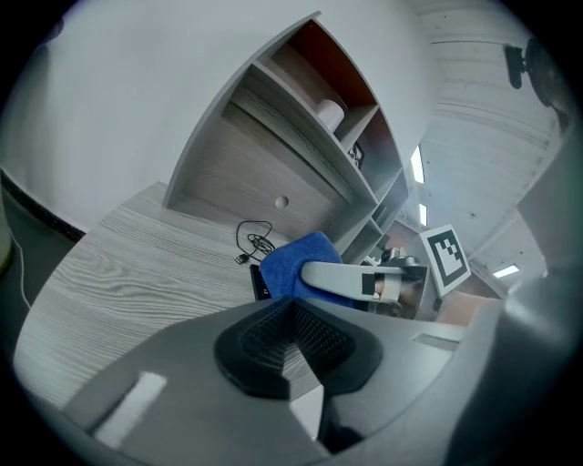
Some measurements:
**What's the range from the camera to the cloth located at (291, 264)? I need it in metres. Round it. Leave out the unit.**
0.15

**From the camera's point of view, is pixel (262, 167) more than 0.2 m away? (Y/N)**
Y

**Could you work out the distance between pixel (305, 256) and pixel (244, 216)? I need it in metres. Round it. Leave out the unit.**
0.36

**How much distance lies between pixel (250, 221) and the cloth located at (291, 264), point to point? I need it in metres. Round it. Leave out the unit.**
0.34

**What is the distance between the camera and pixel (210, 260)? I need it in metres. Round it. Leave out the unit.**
0.20

